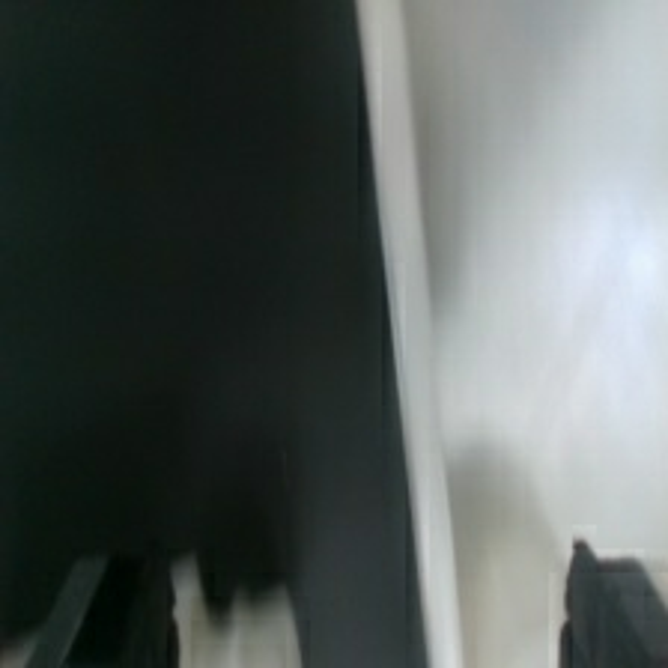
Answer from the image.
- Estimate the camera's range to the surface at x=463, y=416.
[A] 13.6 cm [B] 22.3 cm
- A
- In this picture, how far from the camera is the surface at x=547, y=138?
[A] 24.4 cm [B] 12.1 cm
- B
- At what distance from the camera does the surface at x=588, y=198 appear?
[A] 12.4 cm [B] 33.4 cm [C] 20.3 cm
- A
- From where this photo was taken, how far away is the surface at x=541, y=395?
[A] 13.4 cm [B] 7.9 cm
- A
